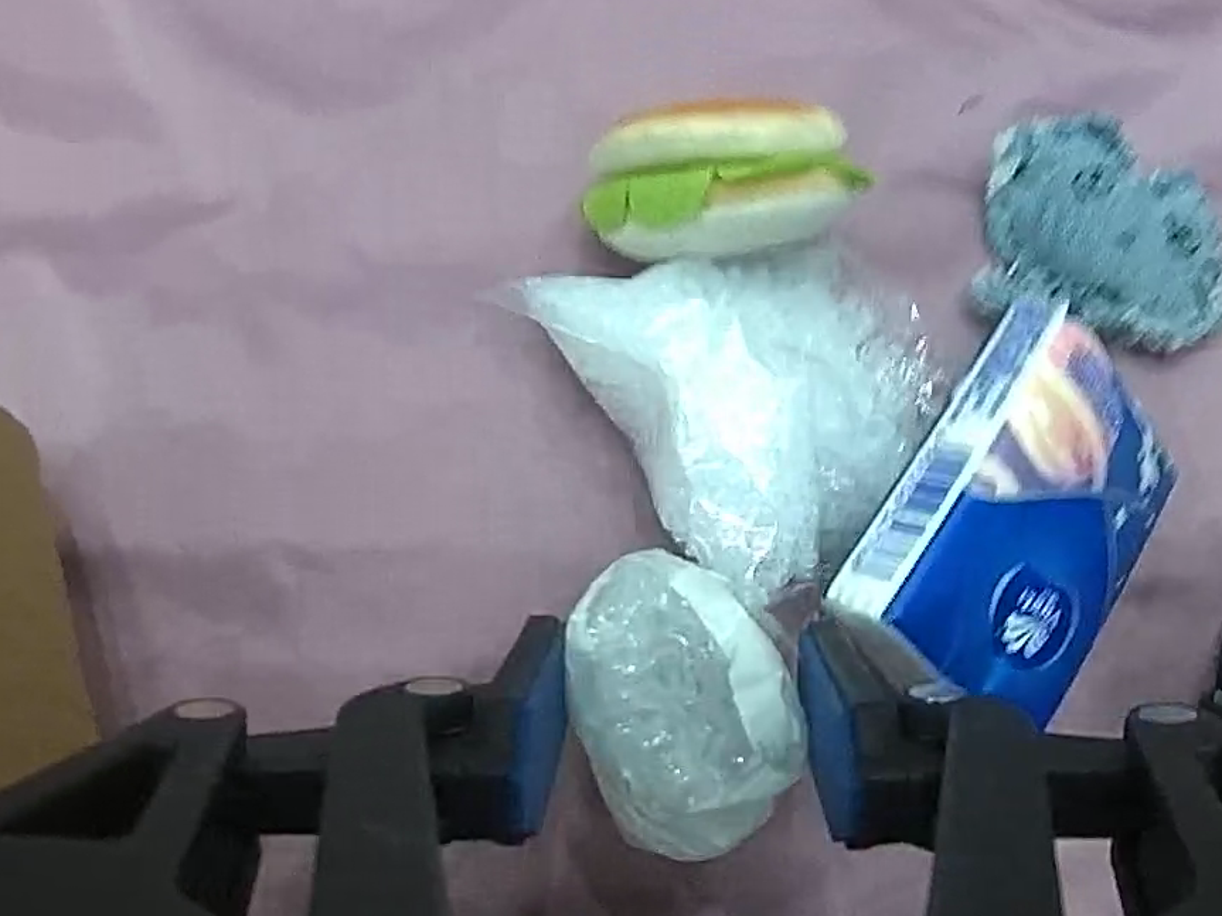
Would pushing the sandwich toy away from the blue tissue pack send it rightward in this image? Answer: no
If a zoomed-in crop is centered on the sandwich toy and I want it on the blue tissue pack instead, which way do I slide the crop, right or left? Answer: right
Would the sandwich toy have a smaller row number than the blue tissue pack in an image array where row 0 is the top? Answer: yes
